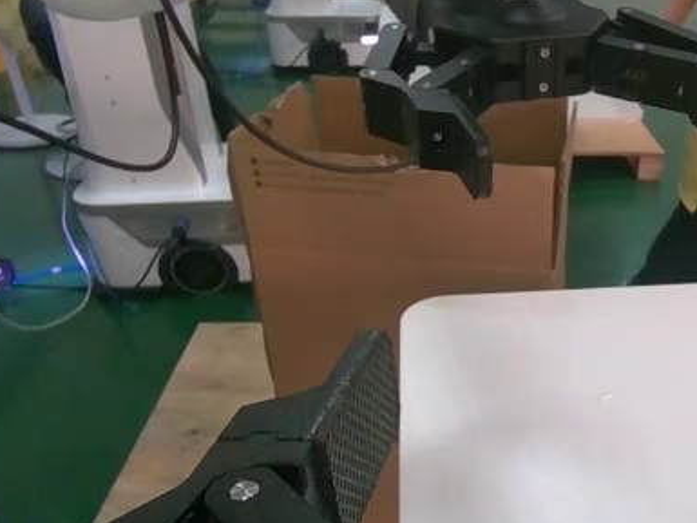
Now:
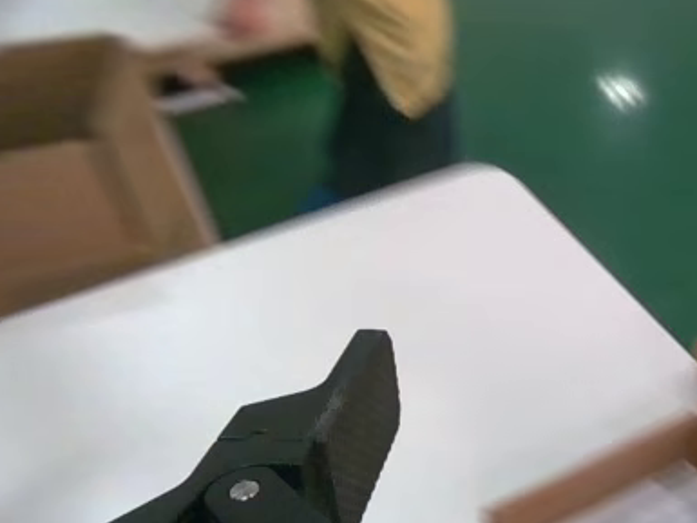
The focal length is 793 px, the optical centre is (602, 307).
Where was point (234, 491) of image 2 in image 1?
on the gripper
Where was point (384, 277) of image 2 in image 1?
out of view
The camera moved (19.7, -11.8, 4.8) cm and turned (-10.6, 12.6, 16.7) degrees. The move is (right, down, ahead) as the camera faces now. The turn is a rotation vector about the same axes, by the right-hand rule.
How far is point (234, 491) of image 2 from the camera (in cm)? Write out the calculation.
Match in image 1: it moves with the camera, so can't triangulate
Estimated depth ≈ 9.8 cm
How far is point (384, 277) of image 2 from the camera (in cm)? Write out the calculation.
Match in image 1: out of view, so can't triangulate
Estimated depth ≈ 79.1 cm
